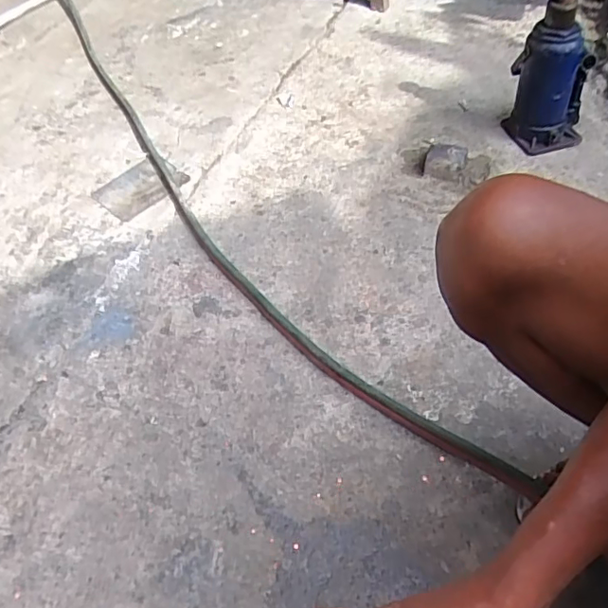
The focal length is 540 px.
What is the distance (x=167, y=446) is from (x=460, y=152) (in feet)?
2.272

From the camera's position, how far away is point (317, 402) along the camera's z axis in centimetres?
69.5

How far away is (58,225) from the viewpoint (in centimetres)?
95.0

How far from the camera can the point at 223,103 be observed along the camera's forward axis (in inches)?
44.88

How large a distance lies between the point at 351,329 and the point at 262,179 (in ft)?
1.211

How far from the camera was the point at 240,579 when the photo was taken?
57.9cm

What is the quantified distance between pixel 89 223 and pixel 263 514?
59.5cm

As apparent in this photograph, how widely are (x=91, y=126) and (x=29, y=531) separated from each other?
81.6cm

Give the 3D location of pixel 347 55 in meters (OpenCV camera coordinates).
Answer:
(0.102, -0.585, 1.252)

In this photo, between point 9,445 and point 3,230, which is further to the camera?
point 3,230

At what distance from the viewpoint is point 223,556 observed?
0.595 m

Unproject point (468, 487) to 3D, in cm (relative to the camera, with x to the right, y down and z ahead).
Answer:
(18.8, 21.0, 60.8)

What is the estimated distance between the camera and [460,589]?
1.104 feet

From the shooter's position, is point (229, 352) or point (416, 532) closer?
point (416, 532)

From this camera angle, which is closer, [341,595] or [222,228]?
[341,595]

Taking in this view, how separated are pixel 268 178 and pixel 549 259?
27.54 inches

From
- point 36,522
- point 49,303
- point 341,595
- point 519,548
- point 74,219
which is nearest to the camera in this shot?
point 519,548

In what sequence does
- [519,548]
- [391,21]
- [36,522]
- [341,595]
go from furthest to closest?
[391,21]
[36,522]
[341,595]
[519,548]

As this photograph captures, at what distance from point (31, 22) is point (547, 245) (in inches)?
64.82

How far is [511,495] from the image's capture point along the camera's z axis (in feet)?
1.945

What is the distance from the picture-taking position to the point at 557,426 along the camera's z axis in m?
0.637

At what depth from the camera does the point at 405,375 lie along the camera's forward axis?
70.4 cm

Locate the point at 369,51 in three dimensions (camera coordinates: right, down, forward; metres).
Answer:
(0.155, -0.594, 1.249)
